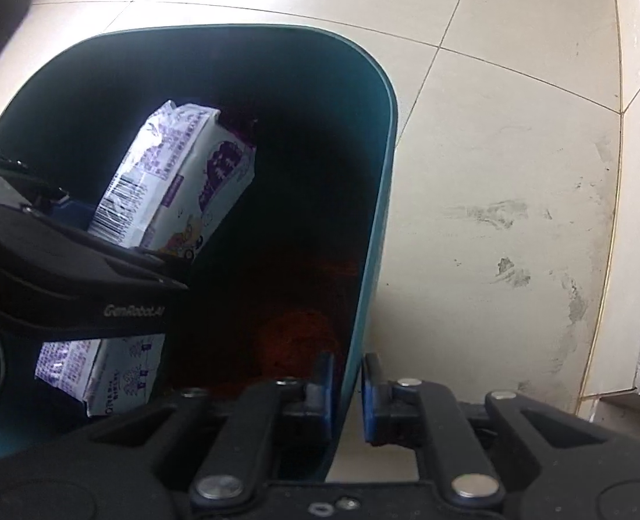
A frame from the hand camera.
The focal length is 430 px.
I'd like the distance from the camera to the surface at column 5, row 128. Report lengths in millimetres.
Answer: 172 millimetres
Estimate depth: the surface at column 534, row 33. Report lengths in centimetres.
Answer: 53 centimetres
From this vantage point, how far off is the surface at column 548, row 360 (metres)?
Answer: 0.37 metres
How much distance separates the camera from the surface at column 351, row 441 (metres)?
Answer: 0.36 metres
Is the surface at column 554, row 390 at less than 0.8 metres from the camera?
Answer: yes
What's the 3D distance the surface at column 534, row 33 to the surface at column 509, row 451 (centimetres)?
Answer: 66 centimetres
